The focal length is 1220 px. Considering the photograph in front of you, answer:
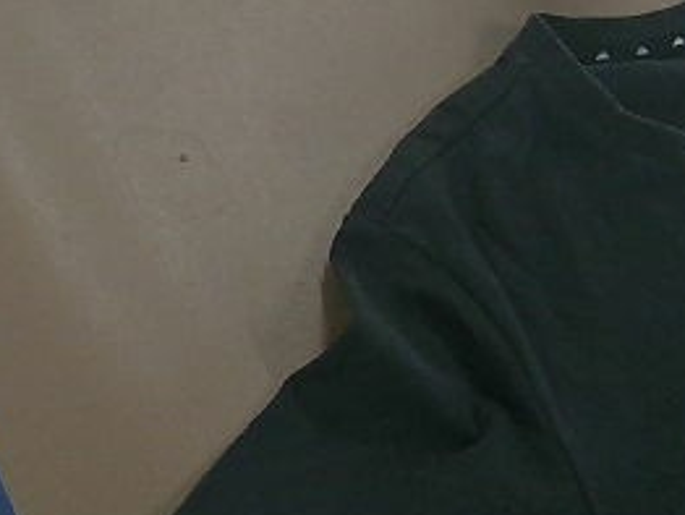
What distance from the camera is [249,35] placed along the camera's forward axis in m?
0.521

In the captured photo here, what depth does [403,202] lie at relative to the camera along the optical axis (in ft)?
1.572

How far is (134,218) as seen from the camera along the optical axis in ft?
1.515

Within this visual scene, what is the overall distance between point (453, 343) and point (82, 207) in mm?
148

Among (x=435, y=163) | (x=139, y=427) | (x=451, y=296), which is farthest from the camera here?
(x=435, y=163)

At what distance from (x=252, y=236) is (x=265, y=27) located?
10.8 centimetres

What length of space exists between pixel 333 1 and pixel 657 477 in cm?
24.2

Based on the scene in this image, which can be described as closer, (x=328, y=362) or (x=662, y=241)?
(x=328, y=362)

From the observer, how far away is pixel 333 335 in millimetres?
458

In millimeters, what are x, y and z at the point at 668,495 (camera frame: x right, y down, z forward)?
(113, 83, 449)

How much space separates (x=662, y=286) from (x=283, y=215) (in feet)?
0.497

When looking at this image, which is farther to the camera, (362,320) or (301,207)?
(301,207)

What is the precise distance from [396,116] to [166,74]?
99 mm

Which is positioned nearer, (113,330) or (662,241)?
(113,330)

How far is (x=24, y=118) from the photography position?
0.473 m

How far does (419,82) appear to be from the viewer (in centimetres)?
53.0

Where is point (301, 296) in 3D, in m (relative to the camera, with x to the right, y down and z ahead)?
(-0.015, 0.015, 0.463)

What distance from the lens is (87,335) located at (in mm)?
433

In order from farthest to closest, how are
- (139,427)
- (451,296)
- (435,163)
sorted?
(435,163), (451,296), (139,427)

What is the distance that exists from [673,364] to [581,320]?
0.123 ft

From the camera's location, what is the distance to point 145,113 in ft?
1.600

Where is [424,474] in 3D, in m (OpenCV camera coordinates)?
(0.028, 0.074, 0.430)

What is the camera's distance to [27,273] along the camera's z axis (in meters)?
0.439
